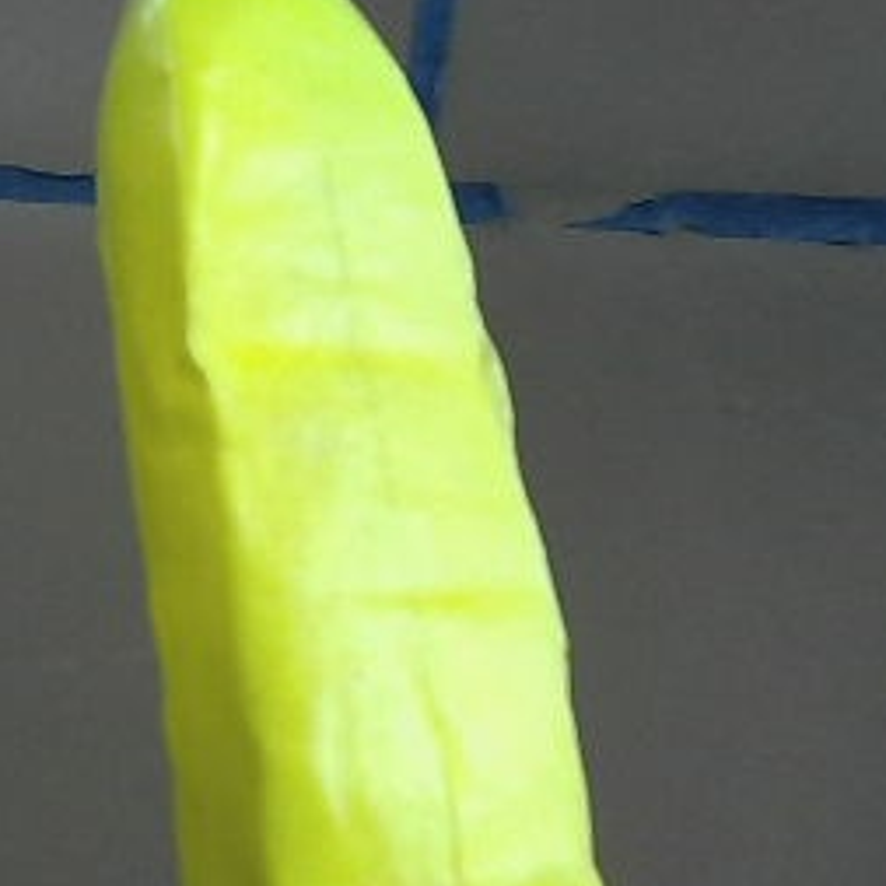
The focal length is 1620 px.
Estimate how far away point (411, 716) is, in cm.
13.1
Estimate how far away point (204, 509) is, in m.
0.14
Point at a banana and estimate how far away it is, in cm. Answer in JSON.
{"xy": [379, 779], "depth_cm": 12.9}
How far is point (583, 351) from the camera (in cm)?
35.4
